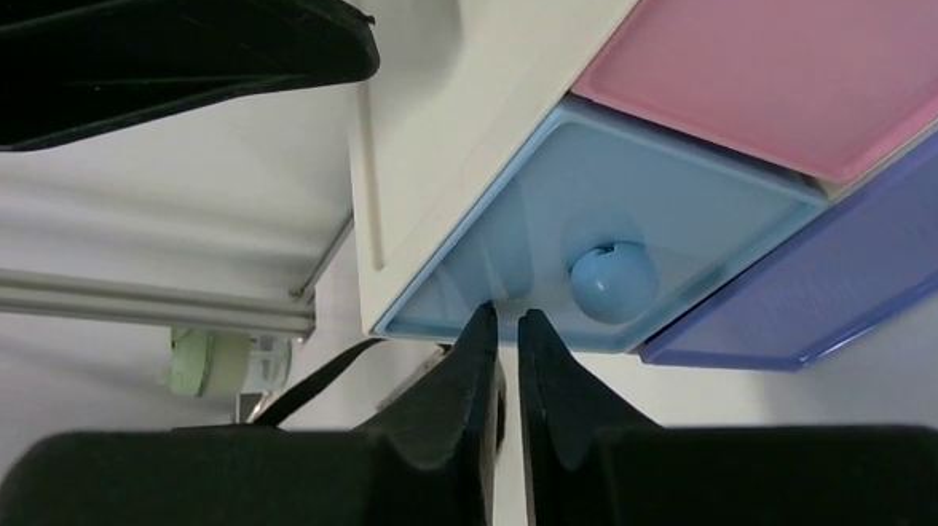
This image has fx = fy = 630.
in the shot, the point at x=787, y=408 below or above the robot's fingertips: Below.
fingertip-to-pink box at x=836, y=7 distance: 0.09 m.
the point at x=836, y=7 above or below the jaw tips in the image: Above.
